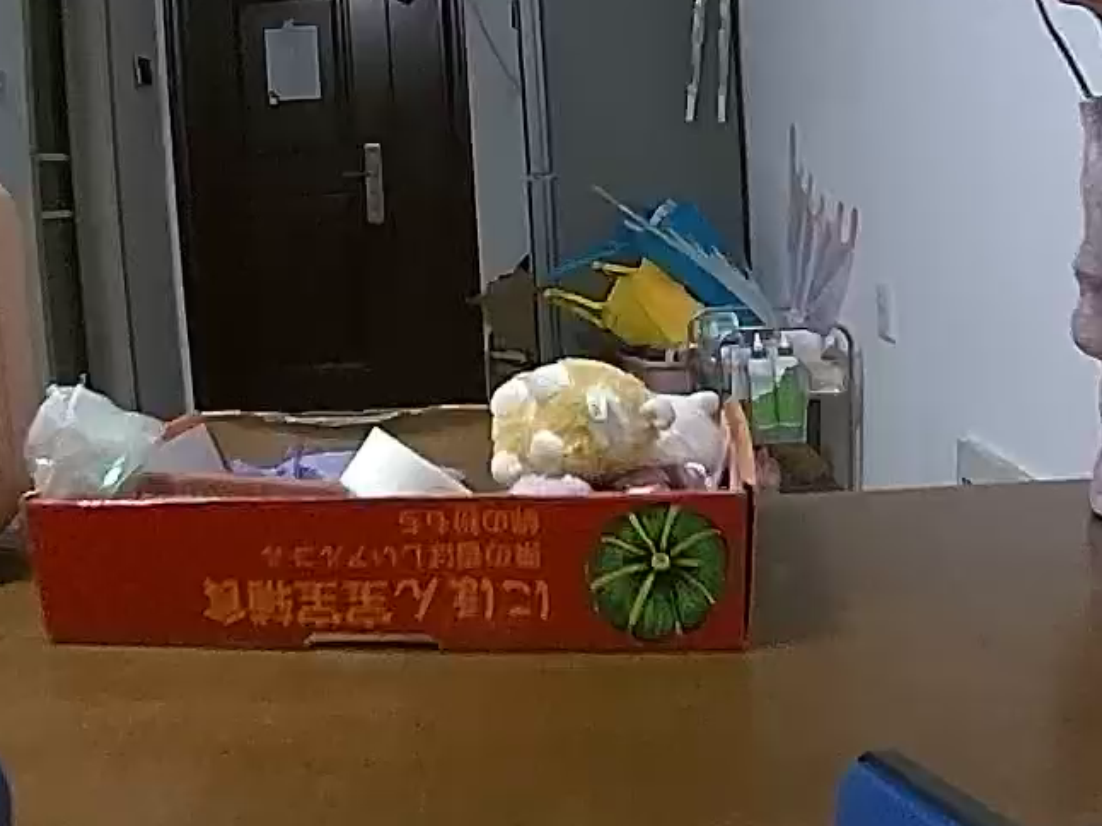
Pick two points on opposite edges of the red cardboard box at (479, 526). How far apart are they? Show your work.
Physical size ≈ 32.3 cm
Endpoints: (28, 526), (751, 526)
Size in pixels = 751 - 28 = 723 px
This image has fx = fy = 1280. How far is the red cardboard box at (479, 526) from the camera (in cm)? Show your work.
Depth = focal length · physical size / size in pixels = 1280 · 32.3 / 723 = 57.2 cm
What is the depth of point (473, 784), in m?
0.42
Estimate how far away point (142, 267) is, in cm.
448.9
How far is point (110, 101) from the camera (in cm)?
420.1
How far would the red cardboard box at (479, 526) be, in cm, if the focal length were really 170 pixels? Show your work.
Depth = focal length · physical size / size in pixels = 170 · 32.3 / 723 = 7.6 cm
